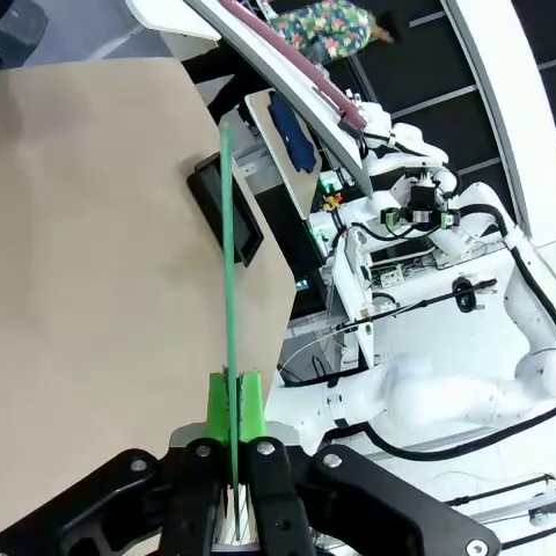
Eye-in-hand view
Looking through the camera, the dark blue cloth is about 2113 mm away.
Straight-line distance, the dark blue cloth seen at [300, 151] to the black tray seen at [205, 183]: 1590 mm.
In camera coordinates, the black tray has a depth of 665 mm.
